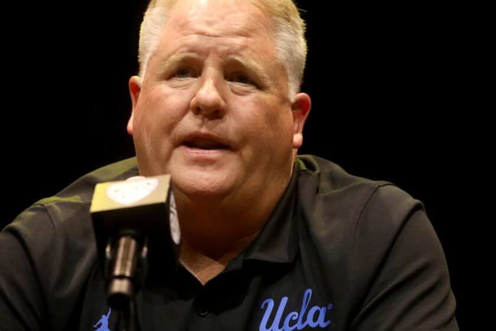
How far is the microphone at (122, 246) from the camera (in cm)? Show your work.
Edges: (98, 183), (122, 308)
Physical size parallel to the image plane ≈ 12.5 cm
Apparent size = √((122 - 98)² + (308 - 183)²) = 127 px
Focal length ≈ 3560 px
Depth = focal length · physical size / apparent size = 3560 · 12.5 / 127 = 350.4 cm
